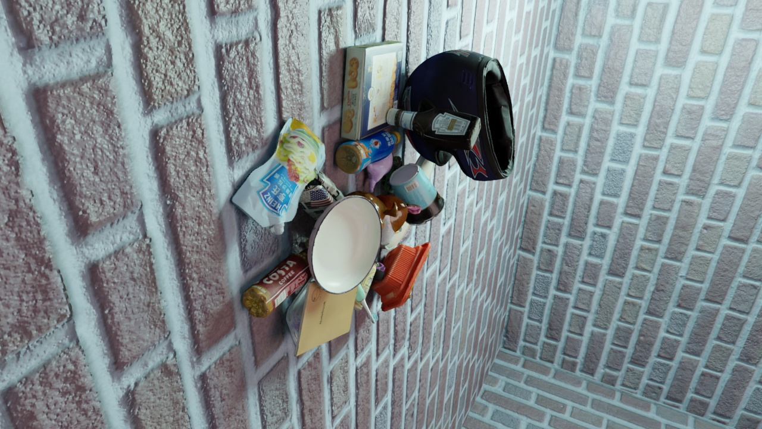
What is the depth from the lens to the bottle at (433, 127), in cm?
114.3
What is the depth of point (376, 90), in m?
1.106
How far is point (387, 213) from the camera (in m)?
1.142
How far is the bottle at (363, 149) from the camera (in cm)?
117.1
